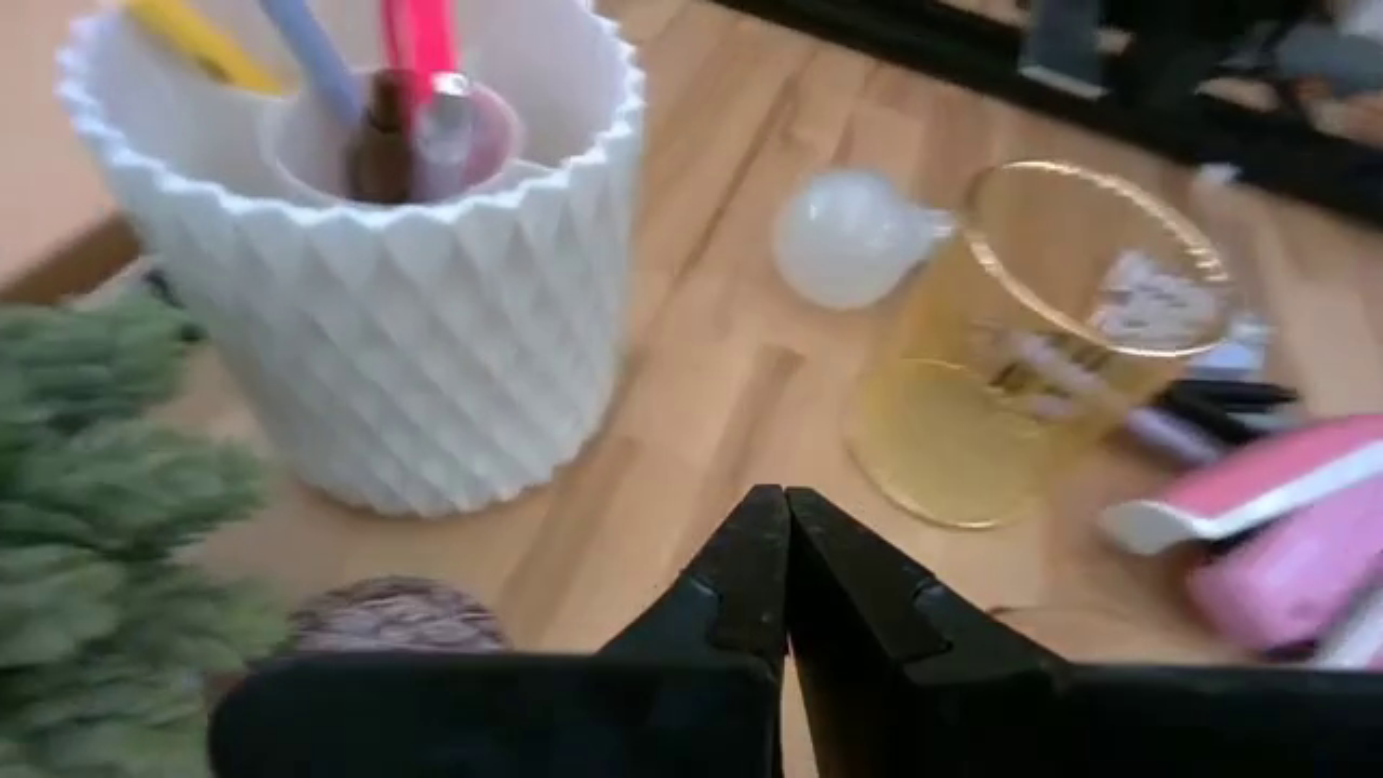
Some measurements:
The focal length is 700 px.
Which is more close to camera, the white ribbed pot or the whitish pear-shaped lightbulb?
white ribbed pot
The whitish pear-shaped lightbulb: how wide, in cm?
6.1
